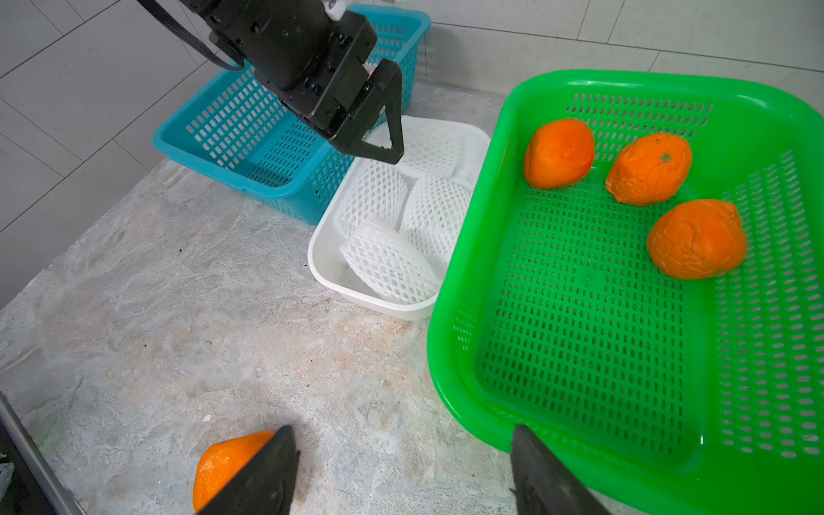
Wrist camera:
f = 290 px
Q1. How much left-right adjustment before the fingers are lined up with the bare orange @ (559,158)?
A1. Right 17.6 cm

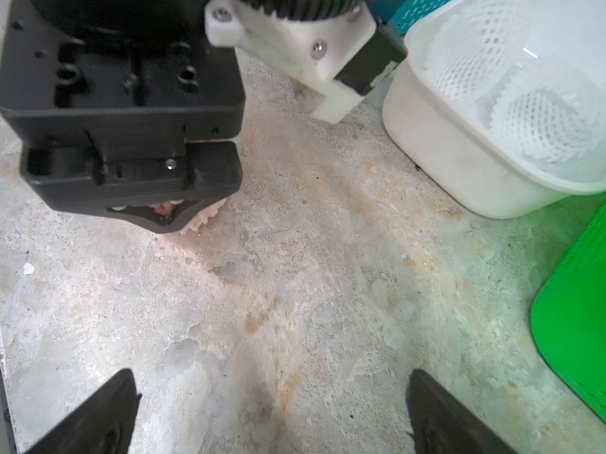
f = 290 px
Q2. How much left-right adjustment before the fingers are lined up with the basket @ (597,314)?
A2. Right 17.2 cm

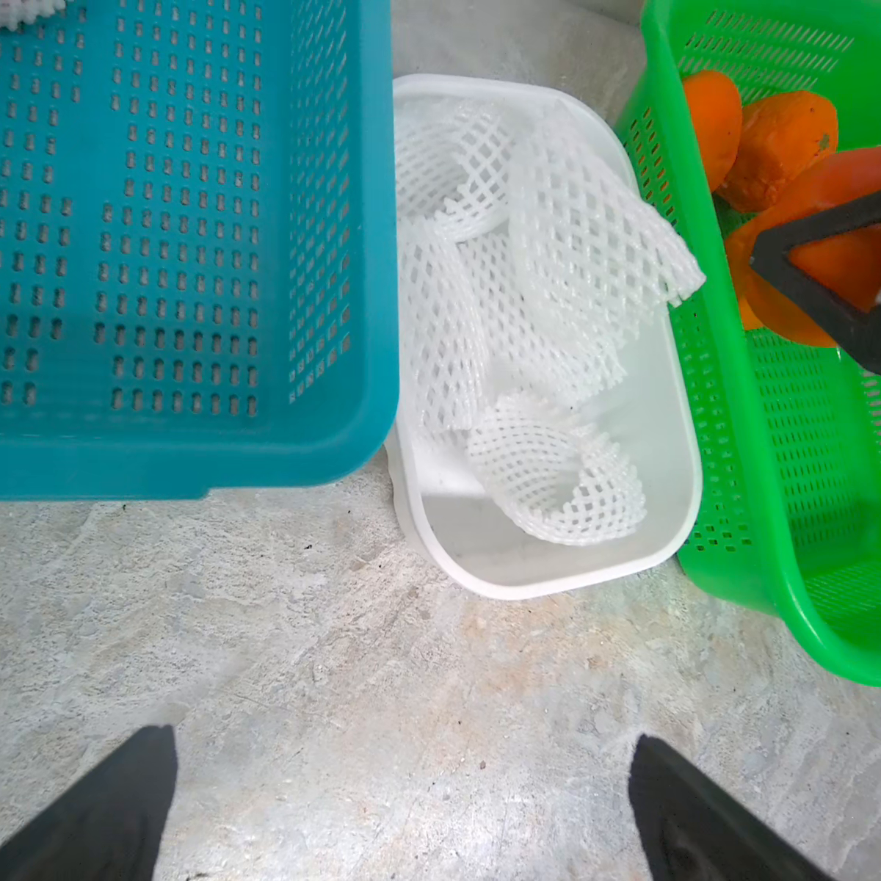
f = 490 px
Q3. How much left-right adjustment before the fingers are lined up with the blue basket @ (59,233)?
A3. Left 17.0 cm

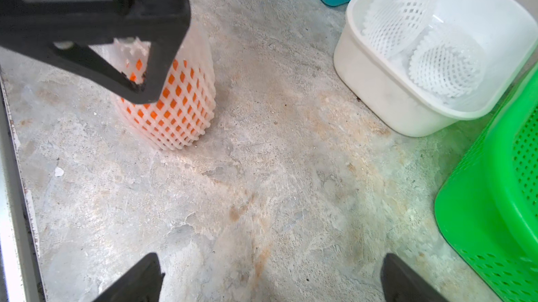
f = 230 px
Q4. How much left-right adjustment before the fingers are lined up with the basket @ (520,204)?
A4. Right 14.6 cm

